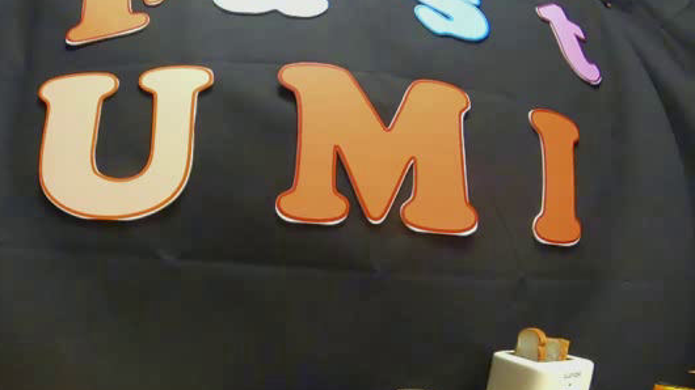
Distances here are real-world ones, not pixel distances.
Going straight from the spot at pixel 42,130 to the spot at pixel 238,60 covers 38.4 cm.
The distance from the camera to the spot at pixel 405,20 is 83.9 cm.
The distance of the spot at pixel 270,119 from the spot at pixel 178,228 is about 26.0 cm.
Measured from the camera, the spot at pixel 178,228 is 61.4 cm away.
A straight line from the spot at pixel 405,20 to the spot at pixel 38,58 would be 76.1 cm long.
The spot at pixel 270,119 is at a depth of 69.7 cm.
